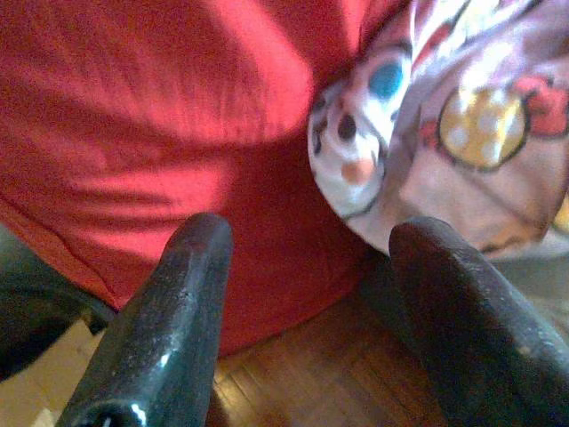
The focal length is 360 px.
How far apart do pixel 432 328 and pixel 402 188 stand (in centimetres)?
20.7

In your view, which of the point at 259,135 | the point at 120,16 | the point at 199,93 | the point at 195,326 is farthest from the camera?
the point at 259,135

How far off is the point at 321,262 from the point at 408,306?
0.41 metres

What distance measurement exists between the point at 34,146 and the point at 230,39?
10.3 centimetres

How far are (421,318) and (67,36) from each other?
5.77 inches

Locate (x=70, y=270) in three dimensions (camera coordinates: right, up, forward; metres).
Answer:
(-0.170, -0.046, 0.281)

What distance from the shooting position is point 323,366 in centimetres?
59.1

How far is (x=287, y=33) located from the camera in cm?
19.1

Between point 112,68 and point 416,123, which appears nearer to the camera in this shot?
point 112,68

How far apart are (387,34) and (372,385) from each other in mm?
529

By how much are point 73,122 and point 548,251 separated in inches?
11.20

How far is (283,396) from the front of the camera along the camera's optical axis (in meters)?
0.57

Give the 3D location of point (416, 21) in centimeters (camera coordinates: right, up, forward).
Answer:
(9.3, 13.5, 25.0)

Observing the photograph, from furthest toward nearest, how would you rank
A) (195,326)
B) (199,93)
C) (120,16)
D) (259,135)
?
(259,135) > (199,93) > (120,16) > (195,326)

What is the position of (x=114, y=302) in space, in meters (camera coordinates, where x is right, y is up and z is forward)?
(-0.163, -0.086, 0.338)

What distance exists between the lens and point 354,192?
0.910 ft

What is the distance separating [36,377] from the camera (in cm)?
43.1

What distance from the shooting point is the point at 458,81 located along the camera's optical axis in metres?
0.26

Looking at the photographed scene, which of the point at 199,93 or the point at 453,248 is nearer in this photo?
the point at 453,248

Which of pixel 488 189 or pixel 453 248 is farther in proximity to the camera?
pixel 488 189

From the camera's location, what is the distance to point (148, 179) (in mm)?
222

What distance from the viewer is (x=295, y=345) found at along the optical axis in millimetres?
603

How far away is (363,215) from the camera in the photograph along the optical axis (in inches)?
11.77
